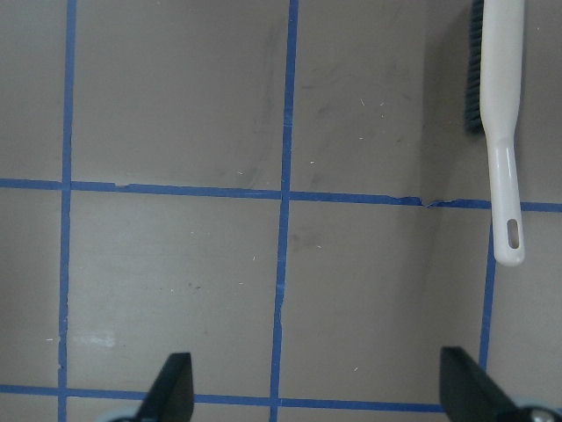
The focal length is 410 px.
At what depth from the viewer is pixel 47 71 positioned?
445mm

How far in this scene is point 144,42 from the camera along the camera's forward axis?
444 millimetres

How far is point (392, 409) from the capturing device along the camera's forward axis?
474mm

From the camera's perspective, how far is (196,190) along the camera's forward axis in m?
0.455

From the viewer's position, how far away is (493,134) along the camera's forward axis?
0.398 m

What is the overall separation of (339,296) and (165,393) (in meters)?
0.363

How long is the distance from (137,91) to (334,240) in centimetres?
27.3

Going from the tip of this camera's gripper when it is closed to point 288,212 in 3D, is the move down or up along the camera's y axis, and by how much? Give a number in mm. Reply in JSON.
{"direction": "up", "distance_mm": 58}

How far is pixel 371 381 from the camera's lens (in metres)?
0.471

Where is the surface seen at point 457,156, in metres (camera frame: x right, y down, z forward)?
(0.196, -0.062, 0.454)

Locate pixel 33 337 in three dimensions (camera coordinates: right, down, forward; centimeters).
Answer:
(-28.5, 14.3, 46.6)

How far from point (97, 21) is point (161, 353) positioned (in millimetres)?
376

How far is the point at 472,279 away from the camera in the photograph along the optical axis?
463 millimetres

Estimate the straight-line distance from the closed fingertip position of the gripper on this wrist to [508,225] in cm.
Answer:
29.9

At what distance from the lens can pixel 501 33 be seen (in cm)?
39.2

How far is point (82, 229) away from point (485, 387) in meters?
0.444

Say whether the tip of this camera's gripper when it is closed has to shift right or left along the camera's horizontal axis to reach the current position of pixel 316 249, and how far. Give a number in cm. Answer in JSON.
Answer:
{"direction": "right", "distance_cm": 2.7}

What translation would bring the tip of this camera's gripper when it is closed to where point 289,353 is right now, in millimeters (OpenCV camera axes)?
(-4, 105, 308)

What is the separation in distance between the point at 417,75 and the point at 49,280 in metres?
0.471

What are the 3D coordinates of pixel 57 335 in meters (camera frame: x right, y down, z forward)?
(-0.257, 0.141, 0.466)

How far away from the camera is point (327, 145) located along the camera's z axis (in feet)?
1.484

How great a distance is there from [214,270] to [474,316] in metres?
0.302
